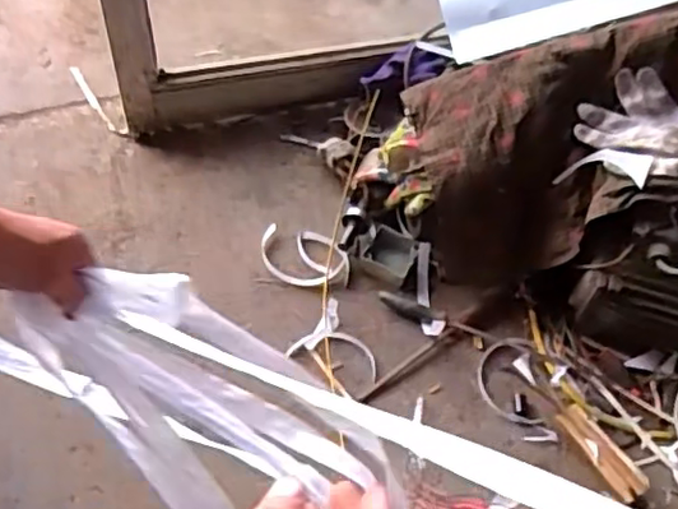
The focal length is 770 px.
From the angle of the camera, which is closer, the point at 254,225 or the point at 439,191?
the point at 439,191

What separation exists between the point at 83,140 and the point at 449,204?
2.050 ft

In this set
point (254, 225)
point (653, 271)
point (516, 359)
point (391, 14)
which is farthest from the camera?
point (391, 14)

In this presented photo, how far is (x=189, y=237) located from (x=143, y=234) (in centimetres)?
6.9

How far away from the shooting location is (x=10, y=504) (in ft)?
2.981

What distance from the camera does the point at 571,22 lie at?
1037 millimetres

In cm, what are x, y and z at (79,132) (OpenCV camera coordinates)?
(-43.2, -20.4, 127.8)

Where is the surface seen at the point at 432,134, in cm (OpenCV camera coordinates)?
(12.3, -15.7, 100.5)

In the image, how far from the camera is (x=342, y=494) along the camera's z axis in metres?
0.422

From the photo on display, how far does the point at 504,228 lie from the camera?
3.440 ft

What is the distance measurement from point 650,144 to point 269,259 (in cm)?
54.5

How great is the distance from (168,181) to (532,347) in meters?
0.628

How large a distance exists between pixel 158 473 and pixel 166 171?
0.695 meters

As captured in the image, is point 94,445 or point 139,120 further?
point 139,120

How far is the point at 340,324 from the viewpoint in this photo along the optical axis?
1069 mm

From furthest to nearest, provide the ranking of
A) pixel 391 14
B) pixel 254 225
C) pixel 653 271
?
pixel 391 14 > pixel 254 225 > pixel 653 271

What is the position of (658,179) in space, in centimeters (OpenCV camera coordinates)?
(38.9, -9.2, 93.4)

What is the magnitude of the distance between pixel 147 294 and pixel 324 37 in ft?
2.956

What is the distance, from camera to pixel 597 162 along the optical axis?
38.04 inches

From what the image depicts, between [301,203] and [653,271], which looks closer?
[653,271]

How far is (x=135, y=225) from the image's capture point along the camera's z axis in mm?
1188

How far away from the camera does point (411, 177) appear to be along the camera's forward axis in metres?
1.034

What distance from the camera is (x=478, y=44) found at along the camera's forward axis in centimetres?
107.0
